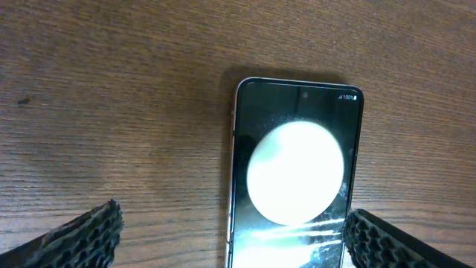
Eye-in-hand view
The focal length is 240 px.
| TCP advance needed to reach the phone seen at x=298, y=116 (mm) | 44 |
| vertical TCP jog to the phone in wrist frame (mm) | up 26 |
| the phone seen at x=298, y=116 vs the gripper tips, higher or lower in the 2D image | higher |
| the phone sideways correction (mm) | right 32 |
